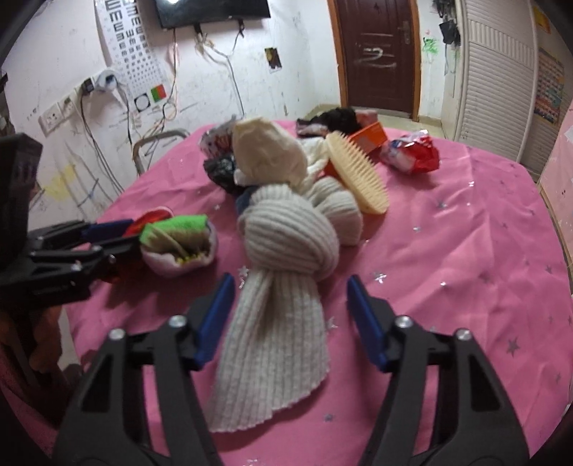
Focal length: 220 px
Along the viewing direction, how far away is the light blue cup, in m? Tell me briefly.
This photo doesn't show any light blue cup.
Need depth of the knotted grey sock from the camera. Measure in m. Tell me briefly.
Looks like 0.10 m.
